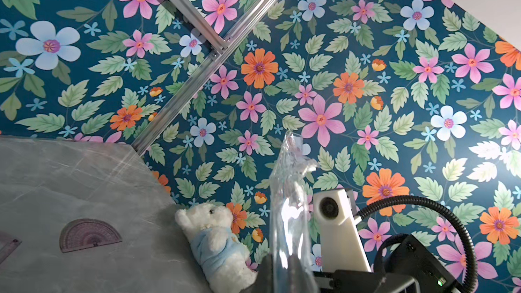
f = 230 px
Width-wise, the purple protractor comes in at 5.3 centimeters.
From the viewpoint of this photo, the purple protractor is 41.5 centimeters away.
